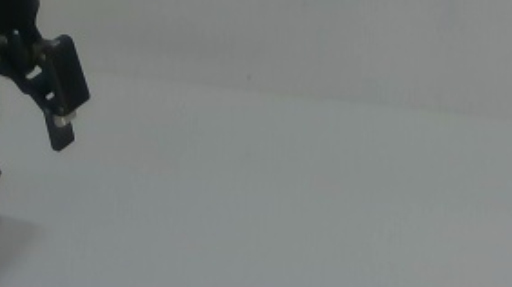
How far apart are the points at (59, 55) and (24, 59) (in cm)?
3.4
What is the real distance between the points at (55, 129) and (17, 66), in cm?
6.2
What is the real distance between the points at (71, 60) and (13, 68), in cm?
4.9
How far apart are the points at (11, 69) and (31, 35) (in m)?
0.033
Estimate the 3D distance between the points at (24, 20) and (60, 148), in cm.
11.6
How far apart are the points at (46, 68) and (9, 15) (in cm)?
4.9
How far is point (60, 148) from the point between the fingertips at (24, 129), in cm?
5.0
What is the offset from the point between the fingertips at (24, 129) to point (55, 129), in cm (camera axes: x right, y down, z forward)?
3.3, 0.1, -4.3
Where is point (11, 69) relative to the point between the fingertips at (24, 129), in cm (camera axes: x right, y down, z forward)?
0.2, -4.7, -6.9
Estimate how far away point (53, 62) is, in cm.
85.3
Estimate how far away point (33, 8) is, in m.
0.867
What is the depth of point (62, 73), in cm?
86.2
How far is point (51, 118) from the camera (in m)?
0.897
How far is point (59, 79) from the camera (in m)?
0.860
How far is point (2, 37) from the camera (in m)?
0.873
